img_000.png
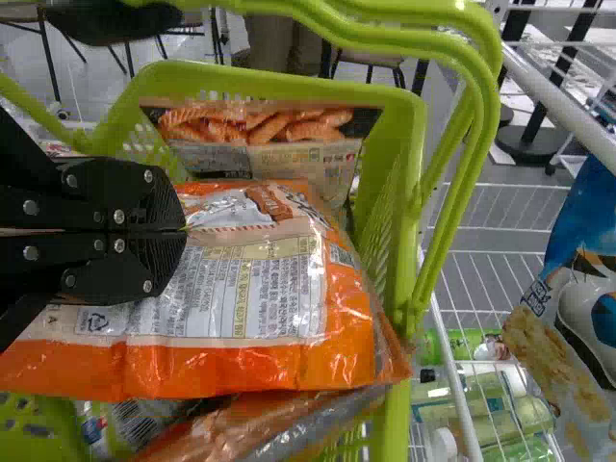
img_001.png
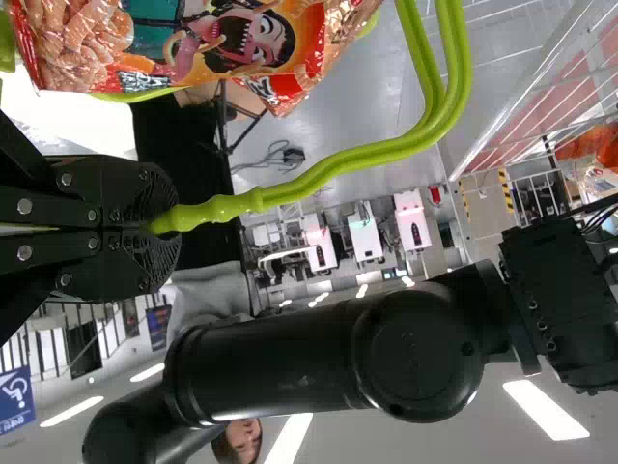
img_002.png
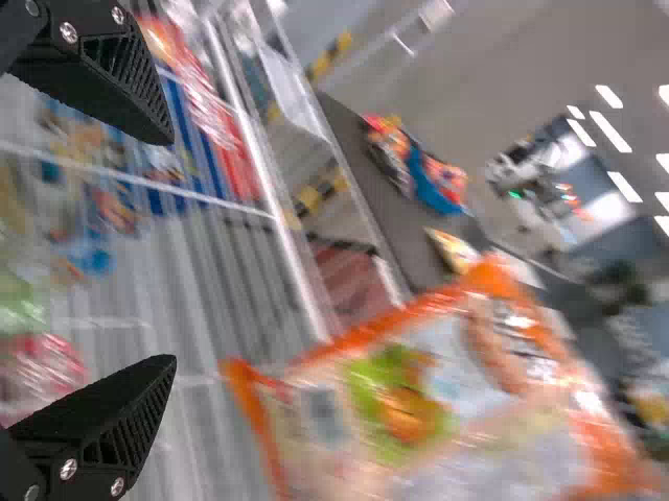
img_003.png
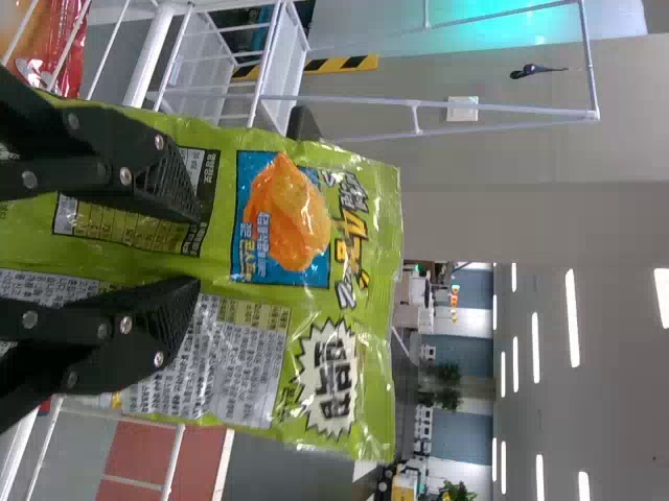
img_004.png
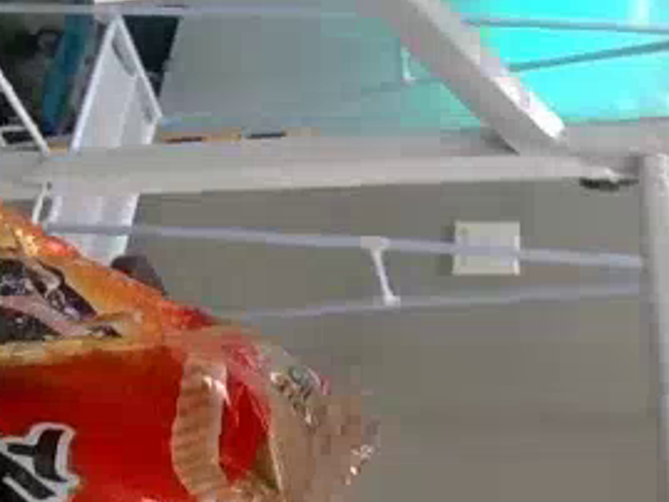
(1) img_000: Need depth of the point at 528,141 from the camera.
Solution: approx. 203.5cm
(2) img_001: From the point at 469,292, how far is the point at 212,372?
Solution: approx. 18.3cm
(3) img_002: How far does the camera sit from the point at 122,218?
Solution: approx. 44.3cm
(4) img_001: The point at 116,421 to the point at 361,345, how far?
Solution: approx. 23.3cm
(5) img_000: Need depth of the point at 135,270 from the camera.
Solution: approx. 13.7cm
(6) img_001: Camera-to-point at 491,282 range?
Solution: approx. 24.0cm
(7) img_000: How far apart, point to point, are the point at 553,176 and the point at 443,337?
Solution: approx. 181.9cm
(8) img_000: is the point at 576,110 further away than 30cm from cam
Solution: nope
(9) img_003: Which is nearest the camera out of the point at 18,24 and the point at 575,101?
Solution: the point at 18,24
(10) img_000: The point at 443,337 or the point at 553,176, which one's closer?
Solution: the point at 443,337
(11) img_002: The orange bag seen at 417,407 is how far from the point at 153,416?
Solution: approx. 16.2cm
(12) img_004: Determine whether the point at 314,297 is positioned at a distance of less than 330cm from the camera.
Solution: yep
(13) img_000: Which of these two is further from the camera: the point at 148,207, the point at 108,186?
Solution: the point at 148,207
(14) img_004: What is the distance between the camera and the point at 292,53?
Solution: approx. 227.0cm
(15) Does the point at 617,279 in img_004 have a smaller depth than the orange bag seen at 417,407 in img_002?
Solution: nope
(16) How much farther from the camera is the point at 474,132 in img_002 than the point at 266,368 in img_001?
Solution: 171.5cm
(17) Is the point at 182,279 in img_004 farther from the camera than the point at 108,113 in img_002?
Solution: yep
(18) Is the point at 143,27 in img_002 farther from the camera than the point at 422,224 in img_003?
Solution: nope
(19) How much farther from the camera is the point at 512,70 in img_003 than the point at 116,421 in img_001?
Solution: 127.5cm
